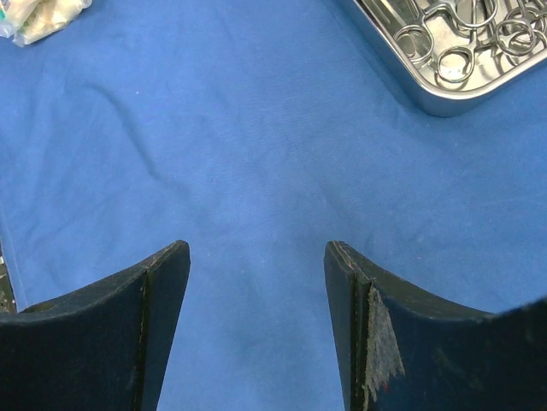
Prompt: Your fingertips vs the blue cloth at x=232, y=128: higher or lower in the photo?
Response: Lower.

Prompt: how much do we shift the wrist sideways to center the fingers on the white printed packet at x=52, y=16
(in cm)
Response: 21.3 centimetres to the left.

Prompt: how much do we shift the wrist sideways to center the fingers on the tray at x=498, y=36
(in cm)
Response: 16.7 centimetres to the right.

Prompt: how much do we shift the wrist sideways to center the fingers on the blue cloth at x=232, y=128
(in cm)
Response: 2.3 centimetres to the left.

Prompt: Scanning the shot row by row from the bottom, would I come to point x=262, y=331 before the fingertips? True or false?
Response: True.

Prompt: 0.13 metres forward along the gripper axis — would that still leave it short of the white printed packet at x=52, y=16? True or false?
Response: True.

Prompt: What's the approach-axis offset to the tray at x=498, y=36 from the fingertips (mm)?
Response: 155 millimetres.

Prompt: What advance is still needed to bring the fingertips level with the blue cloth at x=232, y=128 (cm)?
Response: 14.5 centimetres.

